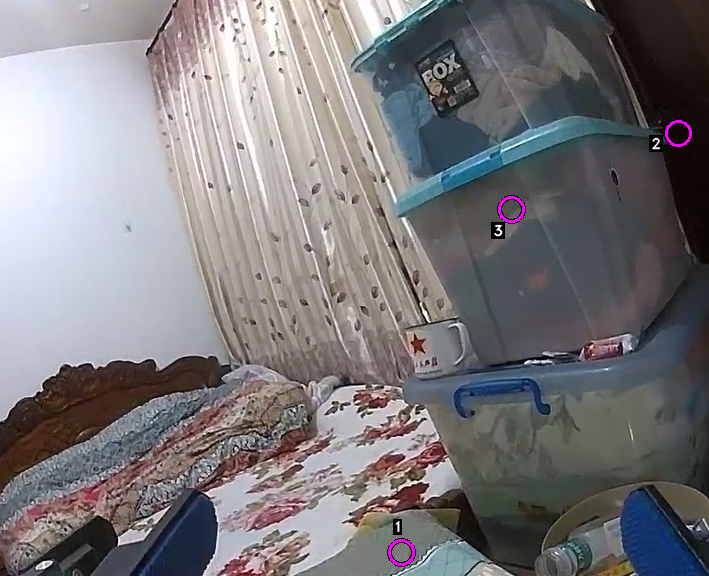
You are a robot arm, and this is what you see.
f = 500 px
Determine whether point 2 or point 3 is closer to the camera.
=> Point 3.
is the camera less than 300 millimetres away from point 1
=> No.
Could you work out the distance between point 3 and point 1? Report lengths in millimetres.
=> Approx. 501 millimetres.
